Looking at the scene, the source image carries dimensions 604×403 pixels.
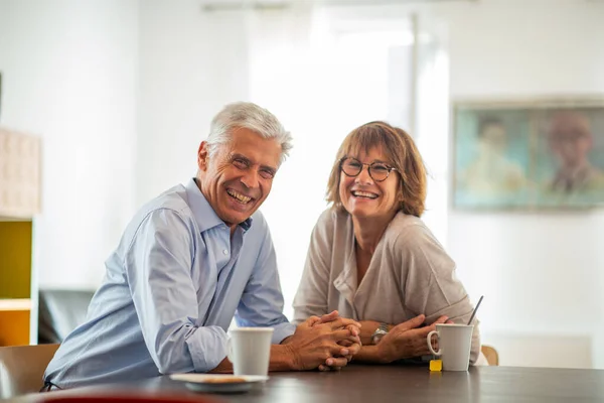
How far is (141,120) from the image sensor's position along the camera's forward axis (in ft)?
18.2

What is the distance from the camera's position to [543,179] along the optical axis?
508 cm

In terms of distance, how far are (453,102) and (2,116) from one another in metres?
2.78

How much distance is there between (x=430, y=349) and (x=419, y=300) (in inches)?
13.2

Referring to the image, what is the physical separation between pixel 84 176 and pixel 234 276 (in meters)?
2.82

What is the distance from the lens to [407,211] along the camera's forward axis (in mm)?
2516

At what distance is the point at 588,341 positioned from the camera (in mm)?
4906

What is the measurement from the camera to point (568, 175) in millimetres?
5047

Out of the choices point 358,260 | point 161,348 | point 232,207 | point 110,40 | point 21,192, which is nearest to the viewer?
point 161,348

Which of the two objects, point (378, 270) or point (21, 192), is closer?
point (378, 270)

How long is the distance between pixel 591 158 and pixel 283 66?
2.05m

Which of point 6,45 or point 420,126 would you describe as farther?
point 420,126

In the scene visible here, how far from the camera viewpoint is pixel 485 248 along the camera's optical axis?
513 cm

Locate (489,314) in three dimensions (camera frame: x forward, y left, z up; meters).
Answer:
(5.11, -1.19, -0.72)

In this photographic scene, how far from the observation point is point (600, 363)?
4922 mm

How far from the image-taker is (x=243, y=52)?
214 inches

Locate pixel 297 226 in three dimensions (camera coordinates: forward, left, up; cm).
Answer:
(517, 3, -16)

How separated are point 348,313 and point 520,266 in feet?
9.62

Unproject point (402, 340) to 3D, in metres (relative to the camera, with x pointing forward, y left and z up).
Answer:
(2.13, -0.27, -0.37)

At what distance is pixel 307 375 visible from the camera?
1.79 metres

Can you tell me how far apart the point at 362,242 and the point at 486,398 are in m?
1.10

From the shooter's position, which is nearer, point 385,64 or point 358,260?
point 358,260

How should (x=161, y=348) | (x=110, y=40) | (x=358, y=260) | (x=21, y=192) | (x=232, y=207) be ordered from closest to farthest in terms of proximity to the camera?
(x=161, y=348), (x=232, y=207), (x=358, y=260), (x=21, y=192), (x=110, y=40)
